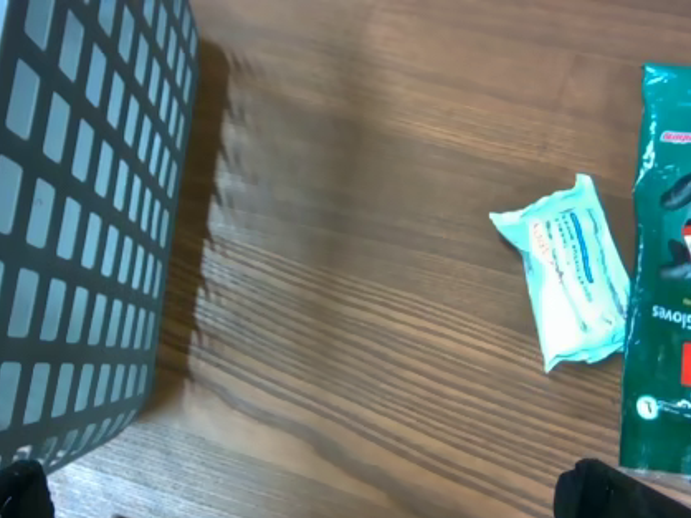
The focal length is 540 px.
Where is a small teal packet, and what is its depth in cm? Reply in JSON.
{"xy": [559, 234], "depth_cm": 36.2}
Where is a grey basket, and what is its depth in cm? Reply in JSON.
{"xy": [7, 378], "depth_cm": 20.5}
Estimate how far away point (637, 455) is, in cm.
34.5
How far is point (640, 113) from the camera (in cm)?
40.7
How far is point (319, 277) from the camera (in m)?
0.415
